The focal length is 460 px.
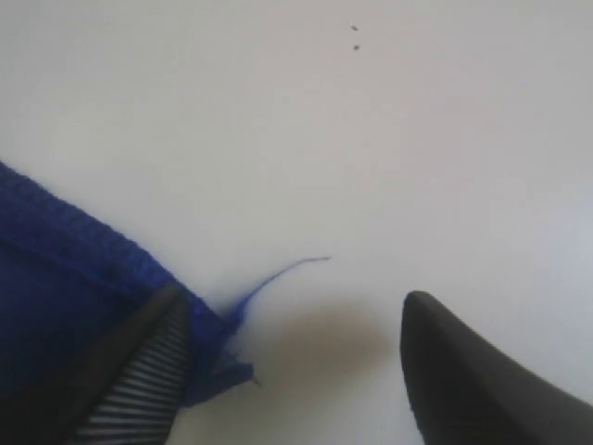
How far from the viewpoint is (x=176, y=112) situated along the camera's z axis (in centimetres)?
14.3

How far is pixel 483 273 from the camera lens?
0.446 feet

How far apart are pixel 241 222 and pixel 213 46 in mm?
58

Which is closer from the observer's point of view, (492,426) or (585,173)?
(492,426)

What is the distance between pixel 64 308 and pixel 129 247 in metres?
0.023

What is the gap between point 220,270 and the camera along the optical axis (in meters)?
0.134

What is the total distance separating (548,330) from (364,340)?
0.053 m

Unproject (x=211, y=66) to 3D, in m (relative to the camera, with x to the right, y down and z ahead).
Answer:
(-0.027, -0.044, 0.147)

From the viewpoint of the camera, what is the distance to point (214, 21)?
150 millimetres

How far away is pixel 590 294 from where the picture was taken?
0.135 m

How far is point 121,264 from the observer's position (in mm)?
130

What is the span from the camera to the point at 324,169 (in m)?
0.141

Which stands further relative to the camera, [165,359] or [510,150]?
[510,150]

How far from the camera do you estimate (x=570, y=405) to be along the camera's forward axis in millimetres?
70

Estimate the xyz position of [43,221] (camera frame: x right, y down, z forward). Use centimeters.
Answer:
(-7.2, 0.5, 13.1)

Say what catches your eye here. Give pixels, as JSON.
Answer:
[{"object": "loose thread", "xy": [283, 271]}]
